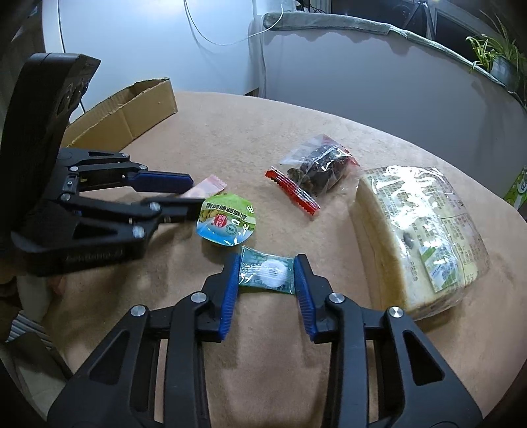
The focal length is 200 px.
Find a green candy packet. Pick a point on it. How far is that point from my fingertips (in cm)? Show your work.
Where the fingertips would meet: at (266, 263), depth ≈ 12.9 cm
Green candy packet: at (267, 274), depth ≈ 11.9 cm
Ahead = object depth − fingertip depth = 11.9 − 12.9 = -1.0 cm
Right of the fingertips ≈ 0.1 cm
Down from the fingertips ≈ 0.4 cm
Distance = √(ahead² + right² + down²) = √((-1.0)² + 0.1² + 0.4²) = 1.1 cm
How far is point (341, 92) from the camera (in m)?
0.56
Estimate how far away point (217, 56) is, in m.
0.49
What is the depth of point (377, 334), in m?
0.06
